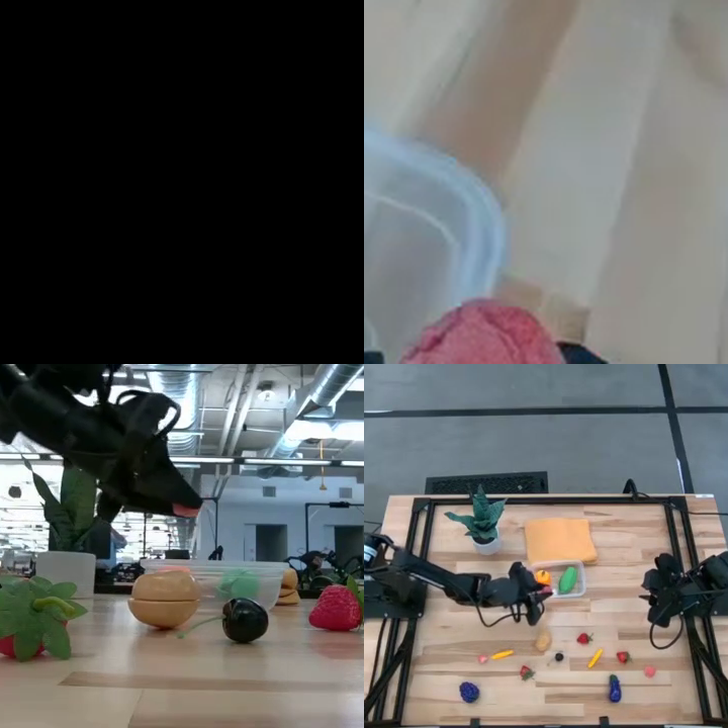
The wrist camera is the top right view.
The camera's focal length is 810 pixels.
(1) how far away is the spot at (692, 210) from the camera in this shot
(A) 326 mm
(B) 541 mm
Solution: A
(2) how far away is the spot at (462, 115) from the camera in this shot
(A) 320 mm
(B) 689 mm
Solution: A
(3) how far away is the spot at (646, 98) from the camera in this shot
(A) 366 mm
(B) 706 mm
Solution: A
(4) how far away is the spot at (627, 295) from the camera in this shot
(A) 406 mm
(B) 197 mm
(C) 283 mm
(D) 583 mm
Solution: C
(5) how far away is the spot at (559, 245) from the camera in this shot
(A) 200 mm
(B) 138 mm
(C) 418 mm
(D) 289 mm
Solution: D
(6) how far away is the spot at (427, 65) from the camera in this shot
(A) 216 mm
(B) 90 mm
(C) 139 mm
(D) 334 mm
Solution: D
